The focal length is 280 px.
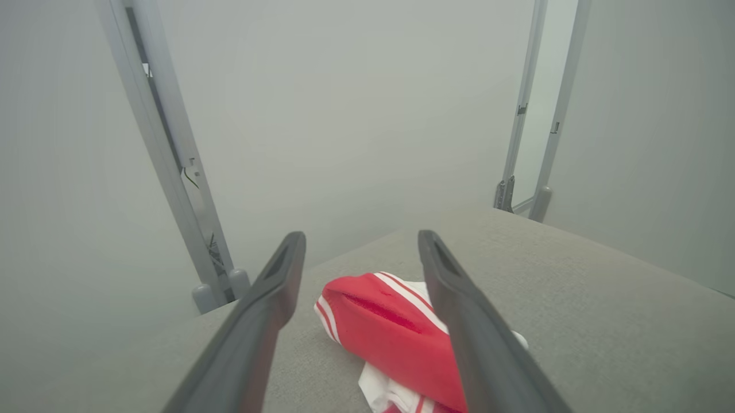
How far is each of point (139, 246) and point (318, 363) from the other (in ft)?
1.33

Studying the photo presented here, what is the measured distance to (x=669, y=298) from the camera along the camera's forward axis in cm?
32.5

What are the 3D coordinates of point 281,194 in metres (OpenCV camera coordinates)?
(-0.179, -0.010, 0.597)

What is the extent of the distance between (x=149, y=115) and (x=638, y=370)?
0.68m

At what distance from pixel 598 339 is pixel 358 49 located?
23.78 inches

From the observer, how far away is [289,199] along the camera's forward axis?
0.61 m

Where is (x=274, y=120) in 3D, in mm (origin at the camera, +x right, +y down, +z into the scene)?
(-174, -150, 535)

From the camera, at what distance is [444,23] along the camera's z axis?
67.6 cm

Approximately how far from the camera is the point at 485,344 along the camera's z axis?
2.45 inches

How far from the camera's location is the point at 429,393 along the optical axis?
0.642 feet

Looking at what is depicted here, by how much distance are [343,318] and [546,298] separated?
25.7cm

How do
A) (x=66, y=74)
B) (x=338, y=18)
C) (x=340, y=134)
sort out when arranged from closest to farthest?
(x=66, y=74), (x=338, y=18), (x=340, y=134)

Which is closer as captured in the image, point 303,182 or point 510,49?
point 303,182

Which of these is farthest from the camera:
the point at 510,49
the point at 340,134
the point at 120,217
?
the point at 510,49

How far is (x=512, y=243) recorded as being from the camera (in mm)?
457

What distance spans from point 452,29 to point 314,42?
381 millimetres

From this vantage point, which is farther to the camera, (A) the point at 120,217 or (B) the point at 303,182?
(B) the point at 303,182

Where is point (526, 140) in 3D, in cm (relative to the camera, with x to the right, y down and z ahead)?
(54.7, -20.2, 95.1)

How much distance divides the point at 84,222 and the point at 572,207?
1171 mm

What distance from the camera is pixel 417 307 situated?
0.25 metres

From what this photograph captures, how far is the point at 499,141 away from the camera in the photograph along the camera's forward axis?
3.294 feet

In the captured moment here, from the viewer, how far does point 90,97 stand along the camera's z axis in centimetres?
37.2

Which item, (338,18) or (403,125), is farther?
(403,125)
